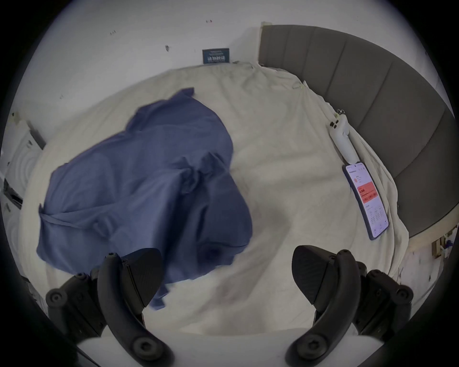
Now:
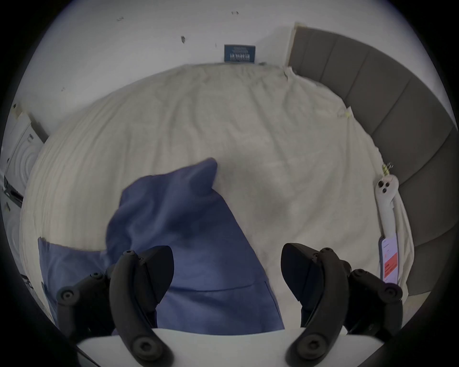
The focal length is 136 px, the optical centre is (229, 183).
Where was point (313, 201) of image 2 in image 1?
[258, 130]
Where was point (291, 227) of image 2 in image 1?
[240, 144]
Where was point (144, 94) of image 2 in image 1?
[137, 92]
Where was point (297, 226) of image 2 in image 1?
[245, 143]
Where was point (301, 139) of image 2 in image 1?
[252, 101]
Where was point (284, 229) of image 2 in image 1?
[234, 145]
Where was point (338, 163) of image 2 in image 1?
[284, 112]
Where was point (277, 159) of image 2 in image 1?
[232, 112]
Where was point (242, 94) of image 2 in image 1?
[212, 83]
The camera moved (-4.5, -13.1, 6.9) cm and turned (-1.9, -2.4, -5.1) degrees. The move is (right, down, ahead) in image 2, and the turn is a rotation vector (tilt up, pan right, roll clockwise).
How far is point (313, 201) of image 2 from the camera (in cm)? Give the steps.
Match in image 1: (258, 130)
Lens distortion: too large to triangulate
Depth ≈ 17.3 cm
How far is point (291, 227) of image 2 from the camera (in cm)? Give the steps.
Match in image 1: (240, 144)
Lens distortion: too large to triangulate
Depth ≈ 15.8 cm
